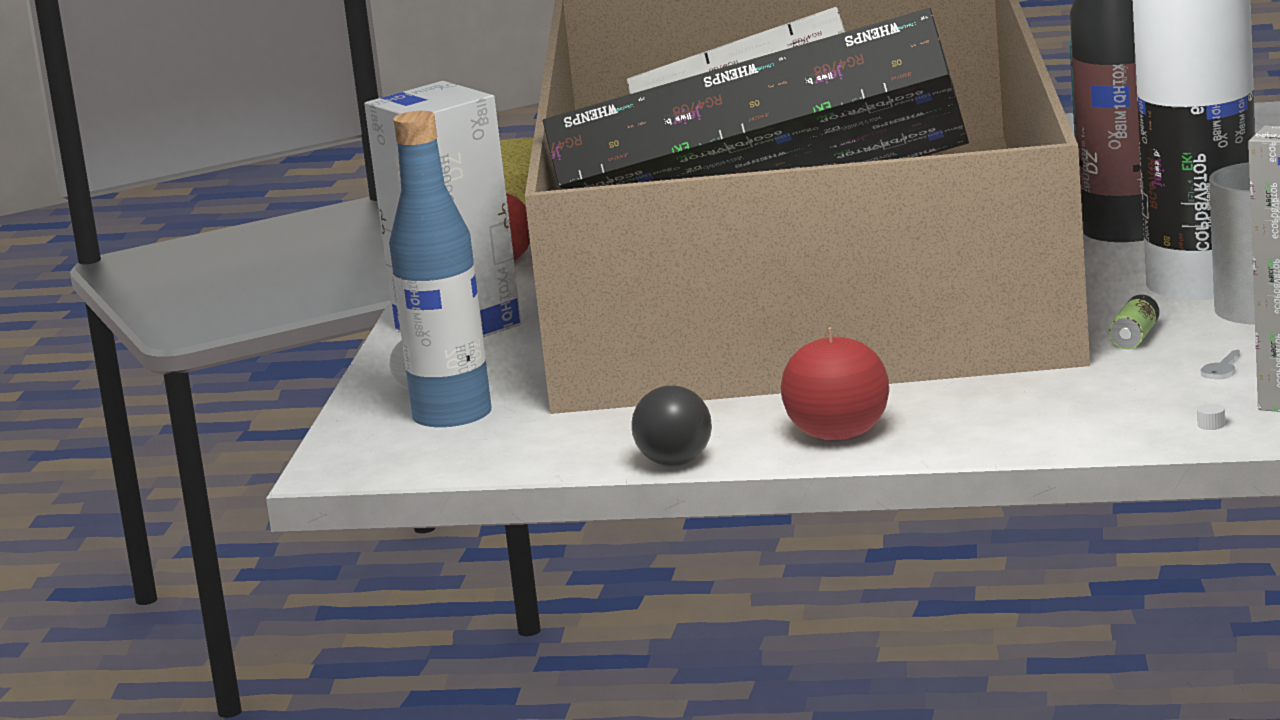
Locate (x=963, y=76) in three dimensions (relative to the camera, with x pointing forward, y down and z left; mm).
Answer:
(2886, -256, -293)

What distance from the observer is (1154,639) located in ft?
12.096

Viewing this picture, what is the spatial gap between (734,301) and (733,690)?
1.401 meters

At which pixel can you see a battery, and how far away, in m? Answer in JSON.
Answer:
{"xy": [1134, 321], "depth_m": 2.364}

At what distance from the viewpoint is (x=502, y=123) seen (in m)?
6.027

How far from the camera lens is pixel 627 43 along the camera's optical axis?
9.446ft

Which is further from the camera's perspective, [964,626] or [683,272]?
[964,626]

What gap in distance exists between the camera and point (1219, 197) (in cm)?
238.1

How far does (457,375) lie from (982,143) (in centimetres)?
73.2

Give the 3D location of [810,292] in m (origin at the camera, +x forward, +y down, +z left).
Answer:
(2.333, -0.049, -0.125)

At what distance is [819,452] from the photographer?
2245 millimetres

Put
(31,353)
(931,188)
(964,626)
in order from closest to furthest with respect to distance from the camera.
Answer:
(931,188) < (964,626) < (31,353)

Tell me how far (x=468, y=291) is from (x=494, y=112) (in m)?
0.214

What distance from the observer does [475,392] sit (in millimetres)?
2364

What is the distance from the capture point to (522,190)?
9.278 ft

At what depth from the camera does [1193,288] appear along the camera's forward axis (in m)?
2.457

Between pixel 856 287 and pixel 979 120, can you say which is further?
pixel 979 120

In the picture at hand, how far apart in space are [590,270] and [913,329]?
0.241m

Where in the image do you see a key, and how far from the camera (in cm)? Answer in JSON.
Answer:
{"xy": [1221, 367], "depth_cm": 231.1}
